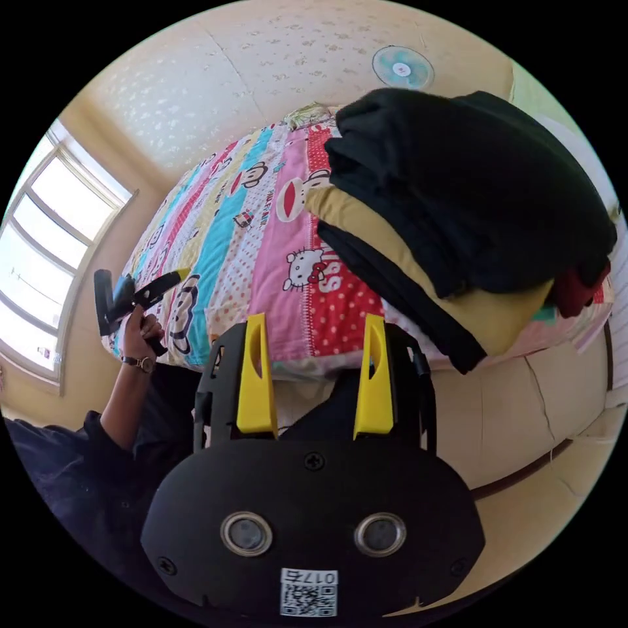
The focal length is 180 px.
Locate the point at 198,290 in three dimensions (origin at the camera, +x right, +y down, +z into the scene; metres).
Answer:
(-0.247, -0.066, 0.360)

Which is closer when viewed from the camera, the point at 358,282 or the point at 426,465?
the point at 426,465

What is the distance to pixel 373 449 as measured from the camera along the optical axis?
4.7 centimetres

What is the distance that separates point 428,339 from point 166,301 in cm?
56.1

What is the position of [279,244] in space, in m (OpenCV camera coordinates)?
(-0.057, -0.140, 0.317)

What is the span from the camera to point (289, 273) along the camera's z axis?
0.282 metres

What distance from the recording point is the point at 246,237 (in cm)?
37.1

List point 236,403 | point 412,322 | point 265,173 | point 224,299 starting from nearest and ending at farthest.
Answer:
1. point 236,403
2. point 412,322
3. point 224,299
4. point 265,173

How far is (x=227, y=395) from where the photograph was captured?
69 mm

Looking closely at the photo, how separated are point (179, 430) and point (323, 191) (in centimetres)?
60.5

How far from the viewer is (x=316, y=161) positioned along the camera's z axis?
0.410 meters

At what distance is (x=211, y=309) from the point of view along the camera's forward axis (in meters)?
0.323

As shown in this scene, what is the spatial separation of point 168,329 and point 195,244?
262 millimetres

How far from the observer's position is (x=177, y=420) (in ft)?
1.208

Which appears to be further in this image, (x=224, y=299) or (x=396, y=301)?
(x=224, y=299)

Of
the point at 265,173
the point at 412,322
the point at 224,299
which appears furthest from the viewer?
the point at 265,173

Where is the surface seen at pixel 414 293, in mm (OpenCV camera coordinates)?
(114, -30, 183)

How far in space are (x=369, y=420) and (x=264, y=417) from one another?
0.128ft

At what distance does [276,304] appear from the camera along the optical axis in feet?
0.894

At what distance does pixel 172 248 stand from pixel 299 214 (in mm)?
513

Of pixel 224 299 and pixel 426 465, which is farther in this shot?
pixel 224 299

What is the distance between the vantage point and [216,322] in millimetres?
306

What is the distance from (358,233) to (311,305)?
112 mm
